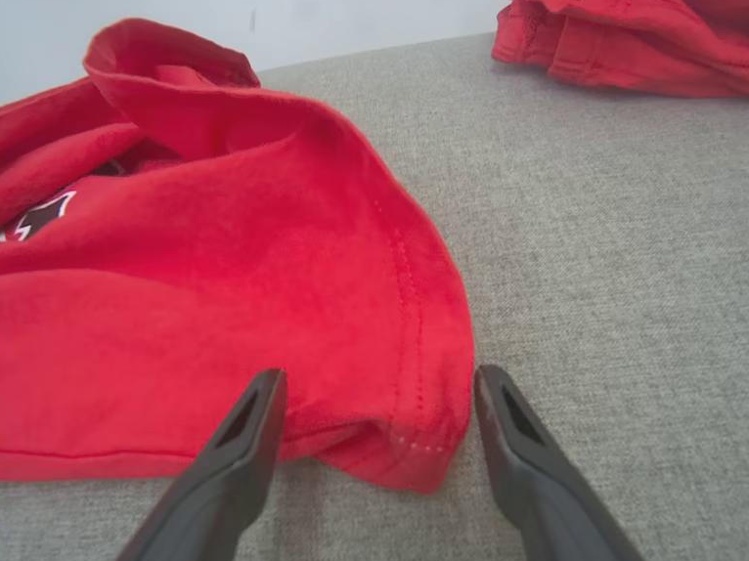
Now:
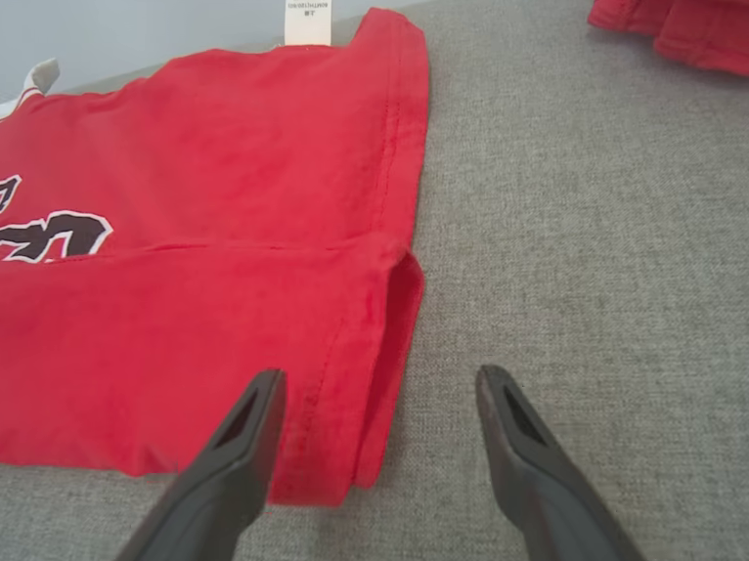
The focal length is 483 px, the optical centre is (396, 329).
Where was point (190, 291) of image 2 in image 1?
[129, 269]
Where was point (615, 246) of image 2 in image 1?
[540, 215]
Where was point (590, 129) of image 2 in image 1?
[504, 133]
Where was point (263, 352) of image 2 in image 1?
[213, 316]
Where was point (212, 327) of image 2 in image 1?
[155, 300]
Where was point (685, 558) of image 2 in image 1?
[646, 456]
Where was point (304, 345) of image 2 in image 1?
[256, 306]
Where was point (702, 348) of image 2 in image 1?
[627, 284]
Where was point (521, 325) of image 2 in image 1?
[466, 281]
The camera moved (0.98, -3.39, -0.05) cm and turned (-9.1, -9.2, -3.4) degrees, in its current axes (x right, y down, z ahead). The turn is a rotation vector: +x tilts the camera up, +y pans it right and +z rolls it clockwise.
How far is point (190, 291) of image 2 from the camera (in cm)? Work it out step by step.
Same point in image 1: (129, 269)
Lens distortion: small
Without the rotation = (129, 269) rotated by (9.1, 9.2, 3.4) degrees = (222, 183)
Parallax in y = 183 − 291 = -108 px
Pixels from centre = 183 − 329 = -146 px
Depth = (focal length × move down − pixels from centre × move ahead) / parallax = (483 × (-3.39) − (-146) × (-0.05)) / (-108) = (-1637.37 − 7.3) / (-108) = -1644.67 / (-108) = 15.2 cm
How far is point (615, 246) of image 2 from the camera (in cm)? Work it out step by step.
Same point in image 1: (540, 215)
Lens distortion: small
Without the rotation = (540, 215) rotated by (9.1, 9.2, 3.4) degrees = (650, 132)
Parallax in y = 132 − 246 = -114 px
Pixels from centre = 132 − 329 = -197 px
Depth = (focal length × move down − pixels from centre × move ahead) / parallax = (483 × (-3.39) − (-197) × (-0.05)) / (-114) = (-1637.37 − 9.85) / (-114) = -1647.22 / (-114) = 14.4 cm
